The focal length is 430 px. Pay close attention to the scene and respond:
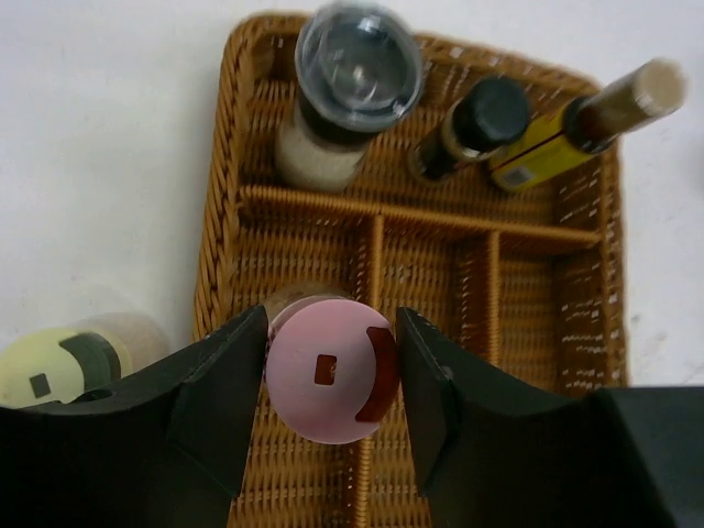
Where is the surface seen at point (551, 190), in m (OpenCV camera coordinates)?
(0.178, -0.068, 0.365)

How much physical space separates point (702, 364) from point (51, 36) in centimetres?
60.3

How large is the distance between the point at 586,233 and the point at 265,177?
23.6 centimetres

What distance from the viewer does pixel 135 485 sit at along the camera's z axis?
2.37 inches

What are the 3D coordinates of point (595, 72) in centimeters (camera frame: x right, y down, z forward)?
(24.0, -18.9, 40.5)

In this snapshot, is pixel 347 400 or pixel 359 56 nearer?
pixel 347 400

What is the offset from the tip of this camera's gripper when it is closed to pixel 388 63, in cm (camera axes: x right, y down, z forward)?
(2.6, -11.4, 5.2)

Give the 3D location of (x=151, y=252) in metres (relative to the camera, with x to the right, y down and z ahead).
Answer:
(-0.135, -0.012, 0.298)

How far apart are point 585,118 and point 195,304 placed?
0.24 metres

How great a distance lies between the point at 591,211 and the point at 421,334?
280mm

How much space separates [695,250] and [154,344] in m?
0.48

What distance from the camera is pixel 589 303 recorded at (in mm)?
322

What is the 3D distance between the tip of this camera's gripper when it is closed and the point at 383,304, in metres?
0.18

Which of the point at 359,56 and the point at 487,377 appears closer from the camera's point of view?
the point at 487,377

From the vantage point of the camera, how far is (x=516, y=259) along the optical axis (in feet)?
1.16

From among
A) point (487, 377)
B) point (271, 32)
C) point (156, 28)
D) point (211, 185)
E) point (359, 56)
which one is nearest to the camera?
point (487, 377)

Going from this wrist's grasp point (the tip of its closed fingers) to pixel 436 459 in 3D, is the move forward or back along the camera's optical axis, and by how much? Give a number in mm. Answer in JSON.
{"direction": "back", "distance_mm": 73}

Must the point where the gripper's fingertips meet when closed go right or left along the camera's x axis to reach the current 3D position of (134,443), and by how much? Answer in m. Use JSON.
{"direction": "left", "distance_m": 0.023}

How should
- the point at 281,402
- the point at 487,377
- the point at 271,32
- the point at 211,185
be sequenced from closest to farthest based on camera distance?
the point at 487,377, the point at 281,402, the point at 211,185, the point at 271,32

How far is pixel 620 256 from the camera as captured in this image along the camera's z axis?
311 mm

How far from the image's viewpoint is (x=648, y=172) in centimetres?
40.5

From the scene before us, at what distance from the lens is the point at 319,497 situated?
29.5cm

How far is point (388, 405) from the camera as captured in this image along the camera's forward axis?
0.14 metres

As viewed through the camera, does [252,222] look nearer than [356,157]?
No

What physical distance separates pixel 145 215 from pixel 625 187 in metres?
0.42

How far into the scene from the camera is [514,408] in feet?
0.13

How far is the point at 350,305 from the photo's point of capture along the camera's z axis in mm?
142
